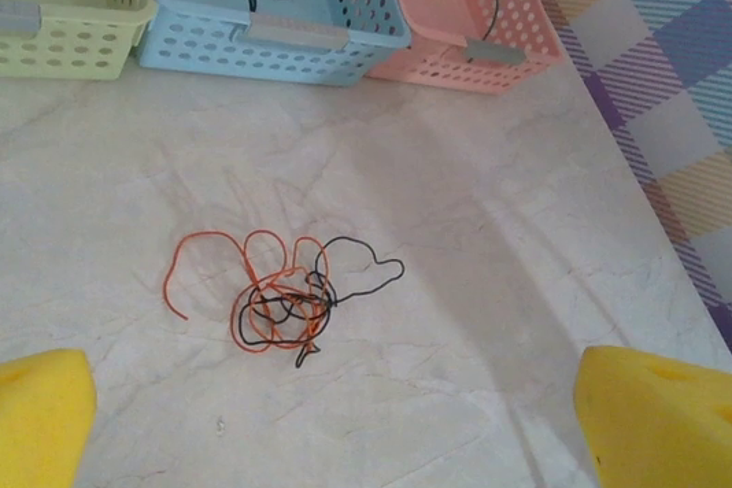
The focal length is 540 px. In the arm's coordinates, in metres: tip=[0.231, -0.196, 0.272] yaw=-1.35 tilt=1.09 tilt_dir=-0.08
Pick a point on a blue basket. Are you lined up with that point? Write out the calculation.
Blue basket: at (310, 48)
Spot straight below the gripper: (95, 465)
Error right in the picture: about 0.088 m
Error up in the picture: about 0.281 m
Picture right, in the arm's axes = (cos(yaw), sin(yaw)) = (cos(-1.35), sin(-1.35)) = (0.219, -0.976)
Picture up, in the arm's axes = (-sin(yaw), cos(yaw)) = (0.976, 0.219)
Move = error right * picture right + error up * picture up = 0.088 * (0.219, -0.976) + 0.281 * (0.976, 0.219) = (0.294, -0.024) m
New position = tip + move = (0.231, -0.196) + (0.294, -0.024) = (0.525, -0.220) m
Distance to move = sqrt(0.294^2 + (-0.024)^2) = 0.295 m
Lined up (within 0.02 m)? 0.295 >= 0.02, so no
